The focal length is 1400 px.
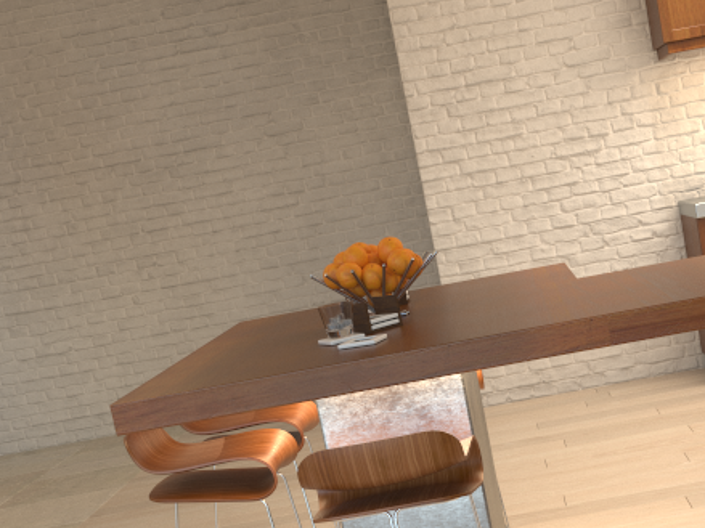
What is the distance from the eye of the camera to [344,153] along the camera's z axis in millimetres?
9138

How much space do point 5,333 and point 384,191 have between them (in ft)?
8.65

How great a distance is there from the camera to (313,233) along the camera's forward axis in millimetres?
9190

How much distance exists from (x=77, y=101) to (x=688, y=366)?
167 inches

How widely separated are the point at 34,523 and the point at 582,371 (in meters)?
2.94

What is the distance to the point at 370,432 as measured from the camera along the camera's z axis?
3.48m

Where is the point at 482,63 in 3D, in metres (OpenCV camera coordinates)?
(0.69, -1.04, 7.48)

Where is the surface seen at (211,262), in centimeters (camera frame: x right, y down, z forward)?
(-90, 0, 927)

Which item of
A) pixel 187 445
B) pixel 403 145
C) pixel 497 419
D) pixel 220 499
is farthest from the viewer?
pixel 403 145

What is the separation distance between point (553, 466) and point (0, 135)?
4.93m

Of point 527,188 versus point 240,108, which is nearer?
point 527,188

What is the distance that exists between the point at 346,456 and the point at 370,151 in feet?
20.6

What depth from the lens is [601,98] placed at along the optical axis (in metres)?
7.44

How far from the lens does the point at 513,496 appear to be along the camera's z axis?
5423mm

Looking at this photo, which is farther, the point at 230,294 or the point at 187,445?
the point at 230,294

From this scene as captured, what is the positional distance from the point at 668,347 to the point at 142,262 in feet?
11.8

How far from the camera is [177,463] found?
3820mm

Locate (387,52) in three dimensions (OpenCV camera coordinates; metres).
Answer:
(0.24, -1.32, 9.07)

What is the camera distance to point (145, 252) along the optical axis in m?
9.30

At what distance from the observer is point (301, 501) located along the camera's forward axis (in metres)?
6.15

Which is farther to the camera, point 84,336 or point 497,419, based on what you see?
point 84,336

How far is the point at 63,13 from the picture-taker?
925cm

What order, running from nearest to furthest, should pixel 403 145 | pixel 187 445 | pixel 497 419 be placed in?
pixel 187 445, pixel 497 419, pixel 403 145
